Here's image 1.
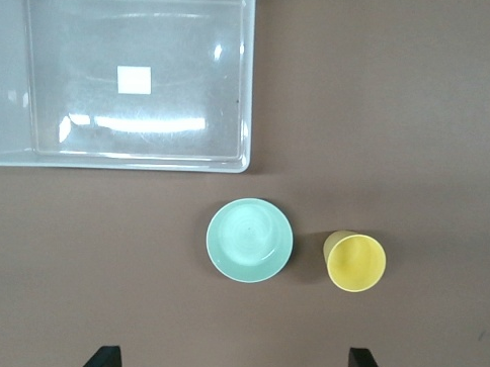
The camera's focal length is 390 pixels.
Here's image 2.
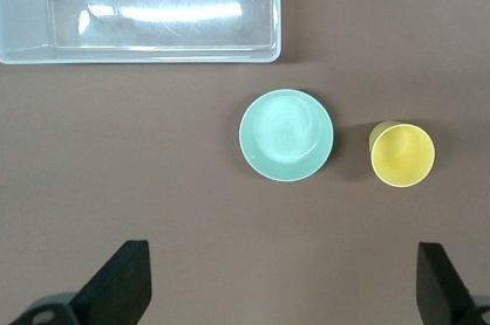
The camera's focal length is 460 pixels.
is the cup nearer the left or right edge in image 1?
right

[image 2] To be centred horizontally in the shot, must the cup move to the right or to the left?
left

